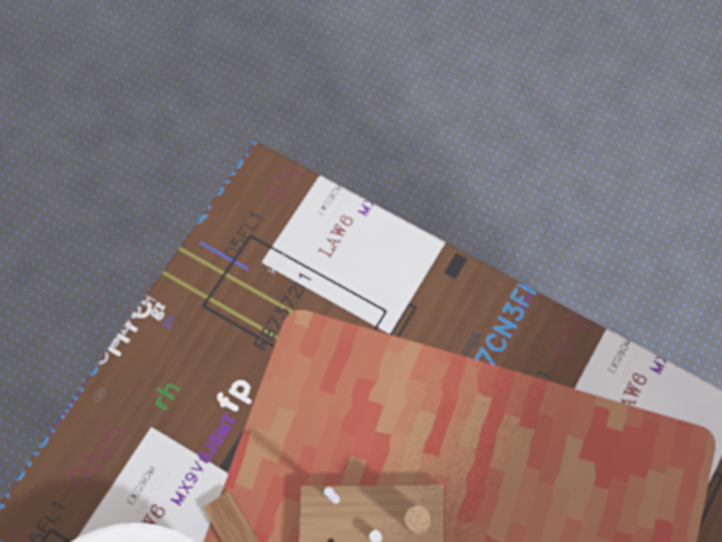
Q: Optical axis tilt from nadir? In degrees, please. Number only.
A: 19
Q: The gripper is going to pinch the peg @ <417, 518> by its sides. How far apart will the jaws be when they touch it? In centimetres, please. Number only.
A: 2.0
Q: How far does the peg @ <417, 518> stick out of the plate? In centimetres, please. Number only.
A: 4.1
